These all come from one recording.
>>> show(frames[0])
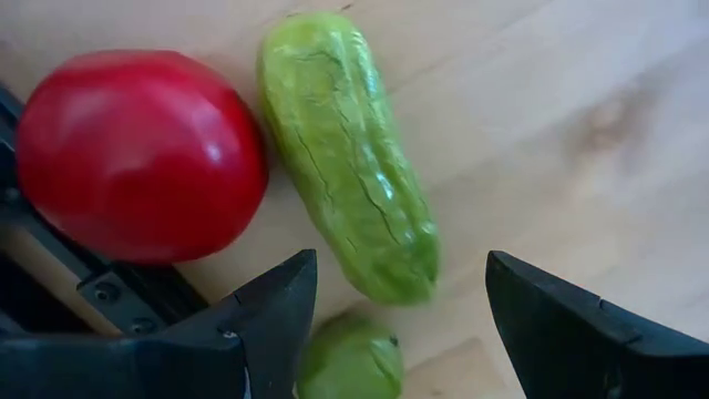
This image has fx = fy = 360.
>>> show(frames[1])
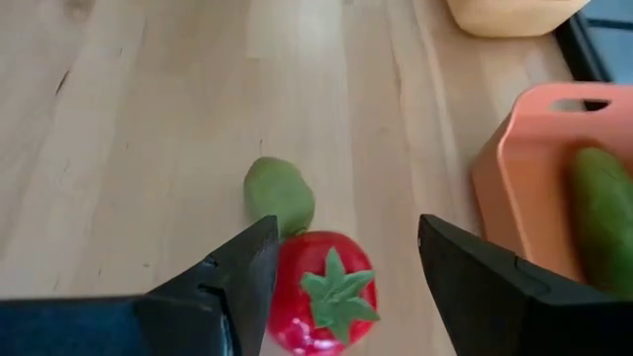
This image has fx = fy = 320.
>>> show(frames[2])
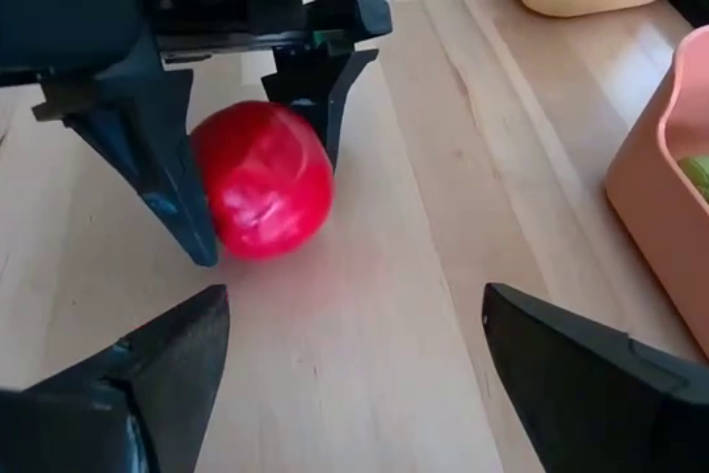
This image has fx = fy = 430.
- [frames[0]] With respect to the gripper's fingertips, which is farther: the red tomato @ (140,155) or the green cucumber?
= red tomato
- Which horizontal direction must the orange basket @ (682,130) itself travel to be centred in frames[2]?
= left
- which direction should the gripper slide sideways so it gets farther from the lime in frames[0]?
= right
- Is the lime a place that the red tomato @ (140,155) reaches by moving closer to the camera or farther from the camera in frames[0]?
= farther
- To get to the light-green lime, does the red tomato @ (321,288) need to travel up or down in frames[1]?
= up
